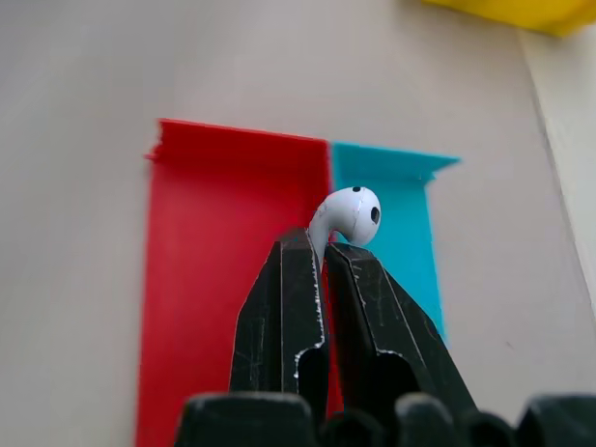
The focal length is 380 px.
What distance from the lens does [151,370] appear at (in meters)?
0.15

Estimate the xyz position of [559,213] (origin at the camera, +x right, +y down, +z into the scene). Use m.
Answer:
(0.180, -0.007, 0.262)

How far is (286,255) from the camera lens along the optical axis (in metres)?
0.08

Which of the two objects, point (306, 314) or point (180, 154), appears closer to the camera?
point (306, 314)

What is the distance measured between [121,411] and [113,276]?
0.176 feet

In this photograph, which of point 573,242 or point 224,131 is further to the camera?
point 573,242

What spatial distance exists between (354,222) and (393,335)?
3.4cm

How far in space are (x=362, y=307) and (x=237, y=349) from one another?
0.074ft

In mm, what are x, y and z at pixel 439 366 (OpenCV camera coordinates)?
(23, 23, 61)

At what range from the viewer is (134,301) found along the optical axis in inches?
6.20

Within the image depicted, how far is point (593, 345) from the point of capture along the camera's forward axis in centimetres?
24.2

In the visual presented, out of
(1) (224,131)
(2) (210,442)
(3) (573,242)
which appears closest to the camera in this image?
(2) (210,442)

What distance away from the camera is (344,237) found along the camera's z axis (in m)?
0.10

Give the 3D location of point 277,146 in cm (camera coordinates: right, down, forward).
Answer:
(-0.9, -3.4, 16.5)

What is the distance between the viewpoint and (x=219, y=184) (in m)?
0.17

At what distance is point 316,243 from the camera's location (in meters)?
0.10

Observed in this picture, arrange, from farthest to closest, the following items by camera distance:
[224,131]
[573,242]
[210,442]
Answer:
[573,242]
[224,131]
[210,442]

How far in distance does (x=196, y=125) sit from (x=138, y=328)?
87 mm

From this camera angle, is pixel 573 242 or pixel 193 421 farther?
pixel 573 242

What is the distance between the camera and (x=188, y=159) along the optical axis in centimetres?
17.2

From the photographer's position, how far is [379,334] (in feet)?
0.21

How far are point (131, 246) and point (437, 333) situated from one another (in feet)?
0.45
